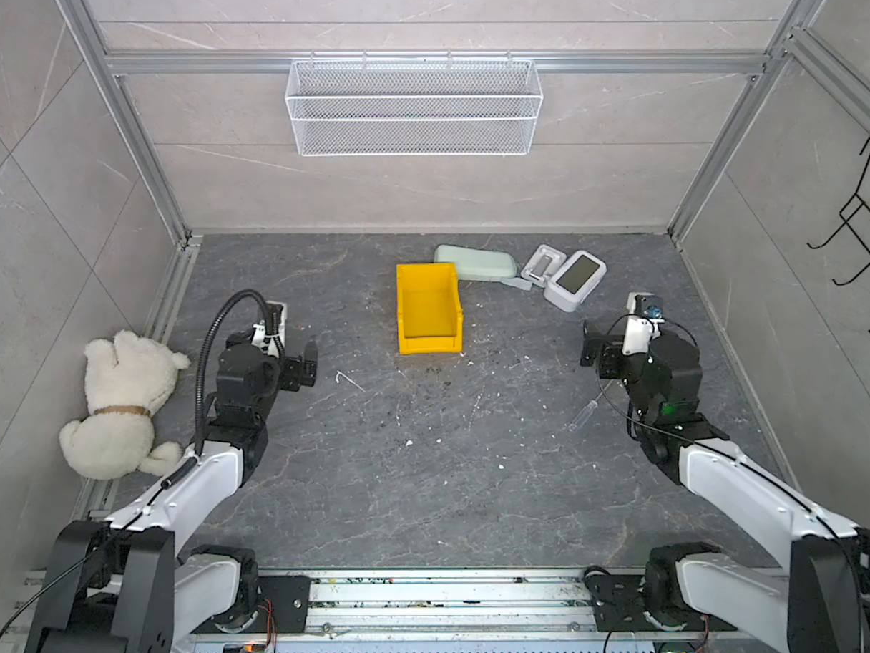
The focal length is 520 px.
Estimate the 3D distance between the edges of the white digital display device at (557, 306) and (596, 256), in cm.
15.6
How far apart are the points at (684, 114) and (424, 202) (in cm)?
56.0
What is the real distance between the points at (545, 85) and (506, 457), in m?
0.685
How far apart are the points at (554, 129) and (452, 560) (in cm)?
81.1
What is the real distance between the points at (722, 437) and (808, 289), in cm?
45.9
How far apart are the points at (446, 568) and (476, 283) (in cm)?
56.4
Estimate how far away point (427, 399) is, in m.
0.960
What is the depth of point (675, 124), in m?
1.057
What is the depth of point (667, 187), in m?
1.188
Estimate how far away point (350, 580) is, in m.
0.783
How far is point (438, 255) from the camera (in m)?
1.151
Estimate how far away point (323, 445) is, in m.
0.907
